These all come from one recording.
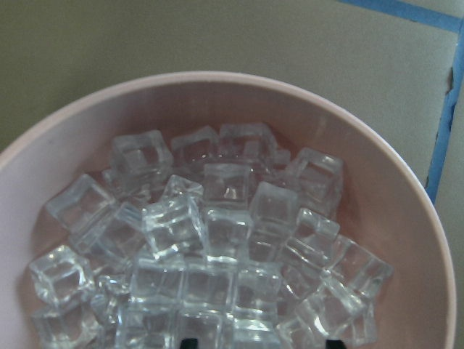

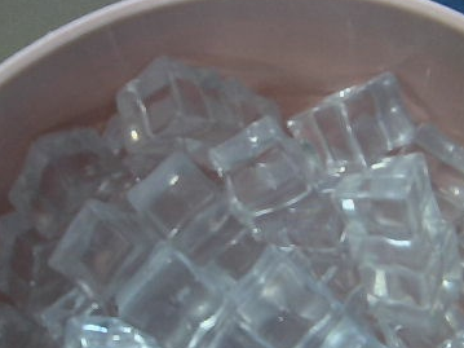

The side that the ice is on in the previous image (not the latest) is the left.
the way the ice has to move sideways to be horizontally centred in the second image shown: left.
